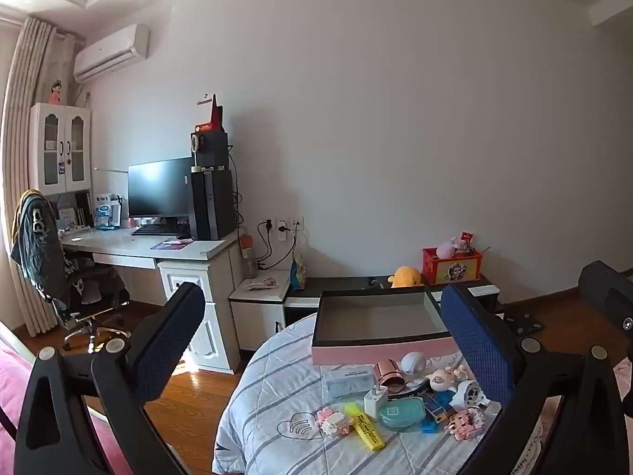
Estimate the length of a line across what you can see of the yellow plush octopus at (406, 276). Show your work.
Physical span ≈ 17.9 cm
Opposite edges: (388, 277), (421, 276)
Span in pixels = sqrt((421 - 388)^2 + (277 - 276)^2) = 33 px
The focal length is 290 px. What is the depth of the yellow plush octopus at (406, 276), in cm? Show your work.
Distance from the camera = focal length * physical span / span in pixels = 290 * 17.9 / 33 = 157.3 cm
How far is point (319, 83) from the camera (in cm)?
165.0
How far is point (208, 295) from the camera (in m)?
1.25
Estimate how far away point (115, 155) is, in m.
1.82
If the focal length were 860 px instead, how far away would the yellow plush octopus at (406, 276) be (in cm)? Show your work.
Distance from the camera = focal length * physical span / span in pixels = 860 * 17.9 / 33 = 466.5 cm
